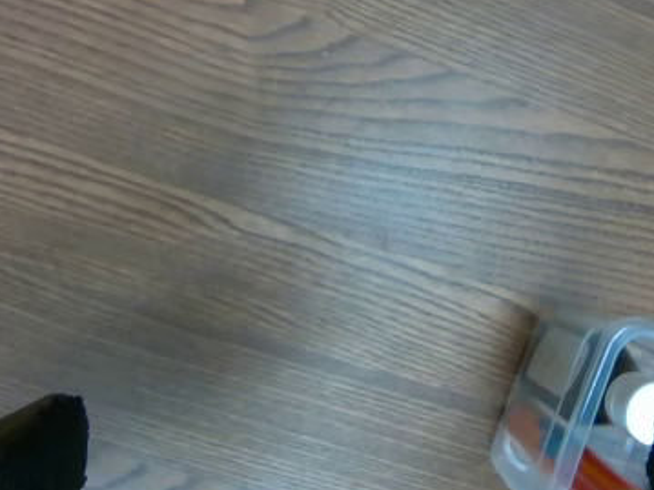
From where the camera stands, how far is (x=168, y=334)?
1.166 feet

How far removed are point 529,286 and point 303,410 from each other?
162mm

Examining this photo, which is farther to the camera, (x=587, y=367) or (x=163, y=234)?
(x=163, y=234)

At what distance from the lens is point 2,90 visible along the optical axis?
0.339 m

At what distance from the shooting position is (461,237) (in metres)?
0.368

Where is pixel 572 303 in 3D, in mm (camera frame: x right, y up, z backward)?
(161, -38, -378)

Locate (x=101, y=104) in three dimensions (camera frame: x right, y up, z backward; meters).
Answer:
(-0.129, 0.081, -0.344)

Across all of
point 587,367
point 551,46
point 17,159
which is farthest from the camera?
point 551,46

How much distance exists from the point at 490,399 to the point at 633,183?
0.170 m

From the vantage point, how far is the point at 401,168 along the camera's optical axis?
362mm

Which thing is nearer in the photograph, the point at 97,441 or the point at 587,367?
the point at 587,367

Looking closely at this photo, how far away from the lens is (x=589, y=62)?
36.9cm

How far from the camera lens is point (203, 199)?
0.352 meters

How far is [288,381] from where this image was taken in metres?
0.364

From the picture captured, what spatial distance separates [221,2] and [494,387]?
0.951 ft

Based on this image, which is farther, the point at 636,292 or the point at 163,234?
the point at 636,292

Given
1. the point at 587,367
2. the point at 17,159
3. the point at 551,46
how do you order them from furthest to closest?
1. the point at 551,46
2. the point at 17,159
3. the point at 587,367

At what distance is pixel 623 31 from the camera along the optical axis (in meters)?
0.370

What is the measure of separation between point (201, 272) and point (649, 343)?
29.5 centimetres

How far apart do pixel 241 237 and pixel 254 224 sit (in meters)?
0.011

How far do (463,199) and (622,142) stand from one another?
0.115 metres

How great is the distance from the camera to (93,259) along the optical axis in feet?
1.145

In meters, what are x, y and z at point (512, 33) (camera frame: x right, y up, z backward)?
(0.118, 0.134, -0.363)
